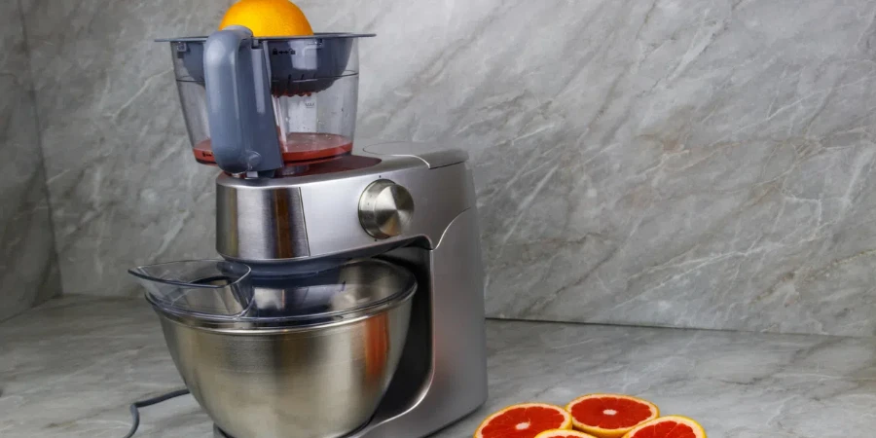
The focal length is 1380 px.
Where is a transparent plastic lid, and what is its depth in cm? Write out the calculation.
Location: (273, 292)
Edges: (147, 292), (412, 292)
Size in the image = 412 - 147 = 265 px
Physical size ~ 23.3 cm
Depth = focal length * physical size / size in the image = 1380 * 23.3 / 265 = 121.3 cm
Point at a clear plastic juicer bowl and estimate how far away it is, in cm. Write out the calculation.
Location: (287, 91)
Edges: (178, 89), (357, 96)
Size in the image = sqrt((357 - 178)**2 + (96 - 89)**2) = 179 px
Physical size ~ 15.9 cm
Depth = focal length * physical size / size in the image = 1380 * 15.9 / 179 = 122.6 cm
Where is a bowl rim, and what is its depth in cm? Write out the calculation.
Location: (294, 320)
Edges: (160, 314), (417, 289)
Size in the image = sqrt((417 - 160)**2 + (314 - 289)**2) = 258 px
Physical size ~ 22.2 cm
Depth = focal length * physical size / size in the image = 1380 * 22.2 / 258 = 118.7 cm
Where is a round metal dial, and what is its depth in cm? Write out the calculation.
Location: (385, 208)
Edges: (381, 237), (390, 181)
Size in the image = sqrt((390 - 381)**2 + (237 - 181)**2) = 57 px
Physical size ~ 5.1 cm
Depth = focal length * physical size / size in the image = 1380 * 5.1 / 57 = 123.5 cm
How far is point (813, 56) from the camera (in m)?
1.479
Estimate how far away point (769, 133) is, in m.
1.514
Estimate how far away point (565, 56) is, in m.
1.565
